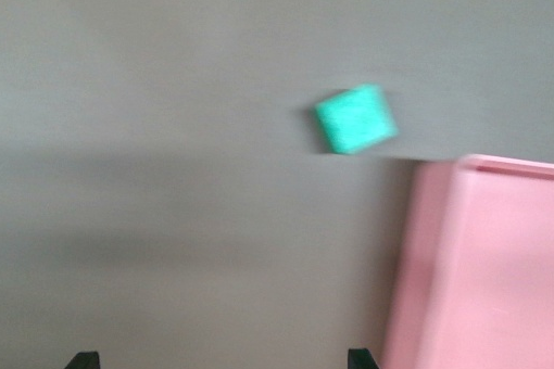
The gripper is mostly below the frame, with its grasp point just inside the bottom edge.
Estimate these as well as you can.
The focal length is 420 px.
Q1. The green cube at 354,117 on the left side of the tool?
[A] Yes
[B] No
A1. B

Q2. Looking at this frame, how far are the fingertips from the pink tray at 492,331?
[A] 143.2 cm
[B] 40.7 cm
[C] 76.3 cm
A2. B

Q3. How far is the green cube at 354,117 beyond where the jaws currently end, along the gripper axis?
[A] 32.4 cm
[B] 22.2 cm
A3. B

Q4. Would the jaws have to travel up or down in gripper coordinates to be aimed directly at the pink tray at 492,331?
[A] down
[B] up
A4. A

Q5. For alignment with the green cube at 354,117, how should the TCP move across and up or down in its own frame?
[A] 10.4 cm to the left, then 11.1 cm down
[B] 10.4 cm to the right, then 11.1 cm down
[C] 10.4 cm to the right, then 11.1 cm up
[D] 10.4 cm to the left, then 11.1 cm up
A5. C

